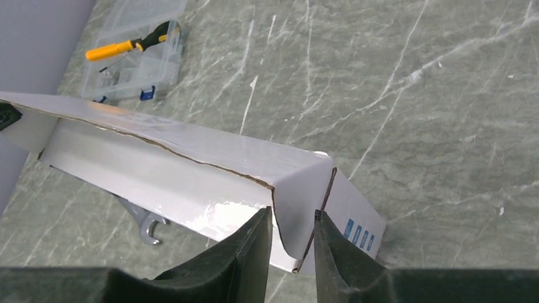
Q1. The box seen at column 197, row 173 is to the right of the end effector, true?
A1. No.

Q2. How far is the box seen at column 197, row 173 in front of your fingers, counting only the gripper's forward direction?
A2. The forward distance from the fingertips along the tool axis to the box seen at column 197, row 173 is 4.5 cm.

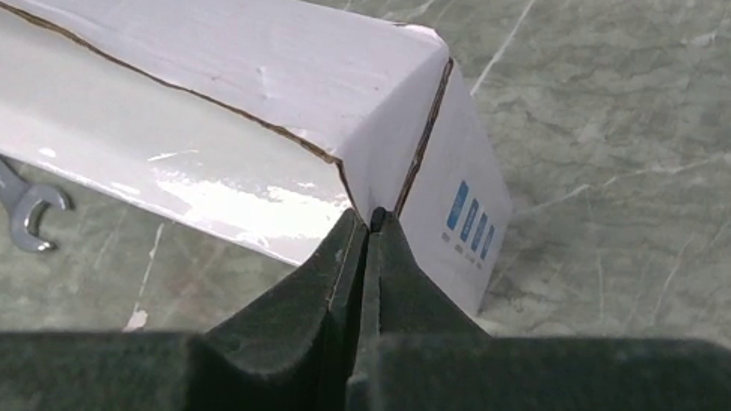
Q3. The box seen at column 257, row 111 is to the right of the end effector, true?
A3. No.

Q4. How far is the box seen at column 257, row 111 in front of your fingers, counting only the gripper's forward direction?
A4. The forward distance from the fingertips along the tool axis to the box seen at column 257, row 111 is 2.2 cm.

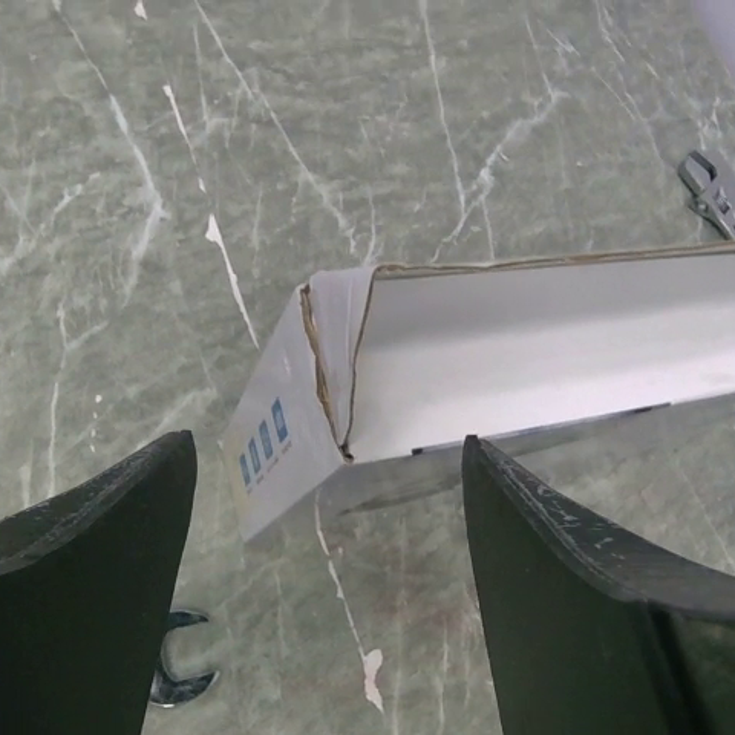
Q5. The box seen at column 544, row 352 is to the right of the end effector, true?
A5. Yes.

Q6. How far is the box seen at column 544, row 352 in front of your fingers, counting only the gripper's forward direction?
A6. The forward distance from the fingertips along the tool axis to the box seen at column 544, row 352 is 7.2 cm.

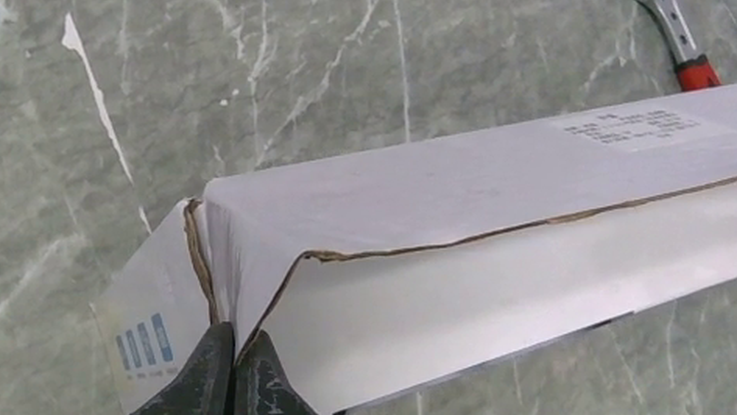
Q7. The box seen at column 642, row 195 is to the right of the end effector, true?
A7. Yes.

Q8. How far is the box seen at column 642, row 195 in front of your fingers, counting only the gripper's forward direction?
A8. The forward distance from the fingertips along the tool axis to the box seen at column 642, row 195 is 5.3 cm.

